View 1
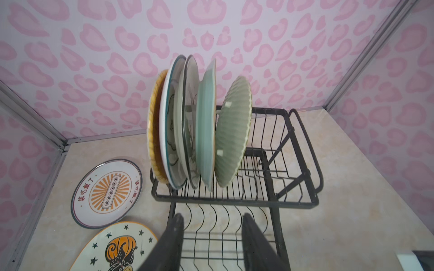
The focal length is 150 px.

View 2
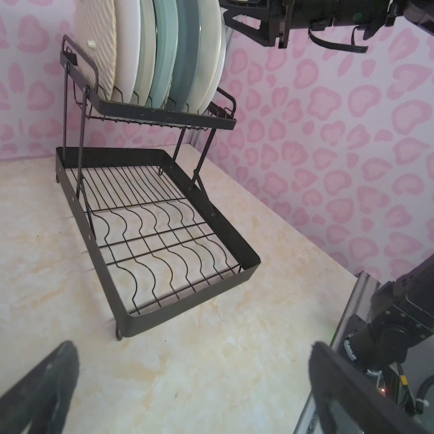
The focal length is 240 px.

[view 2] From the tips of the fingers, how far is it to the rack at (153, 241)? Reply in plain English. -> The rack at (153, 241) is located 42.5 centimetres from the end effector's fingertips.
